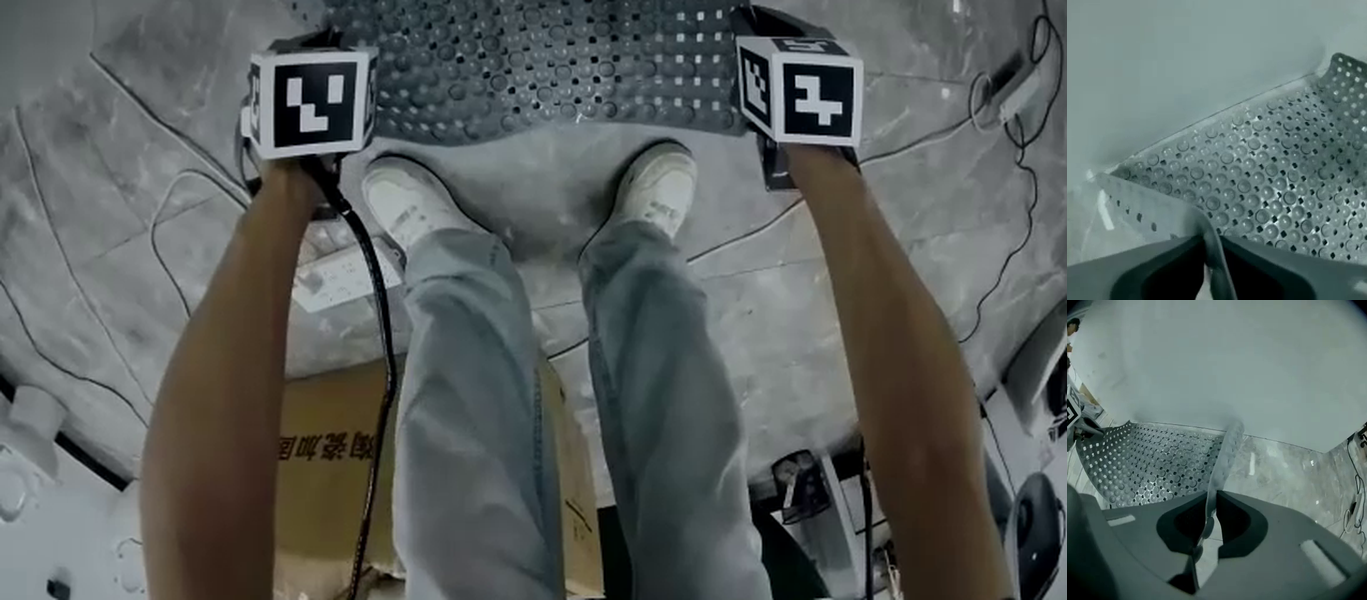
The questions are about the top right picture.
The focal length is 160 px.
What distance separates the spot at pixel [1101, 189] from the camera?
Roughly 25.1 centimeters.

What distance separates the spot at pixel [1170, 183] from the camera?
Roughly 24.5 centimeters.

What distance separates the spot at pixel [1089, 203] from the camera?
Roughly 23.9 centimeters.

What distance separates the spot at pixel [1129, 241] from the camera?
Roughly 22.1 centimeters.

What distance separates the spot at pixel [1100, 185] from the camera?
Roughly 25.3 centimeters.

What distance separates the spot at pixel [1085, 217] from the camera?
Roughly 23.1 centimeters.

